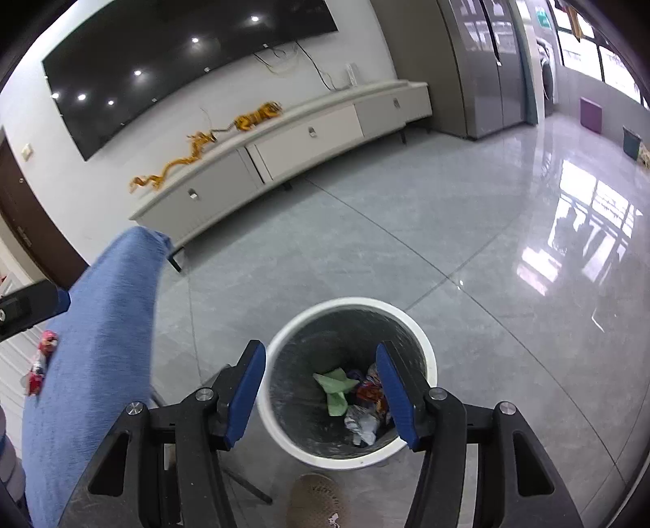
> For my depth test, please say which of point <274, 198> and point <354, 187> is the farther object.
point <274, 198>
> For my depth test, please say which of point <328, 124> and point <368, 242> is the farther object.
point <328, 124>
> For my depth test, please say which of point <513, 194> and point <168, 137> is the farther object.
point <168, 137>
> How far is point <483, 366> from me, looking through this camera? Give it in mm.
about 445 millimeters
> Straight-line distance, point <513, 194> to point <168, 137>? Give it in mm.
about 1589 millimeters
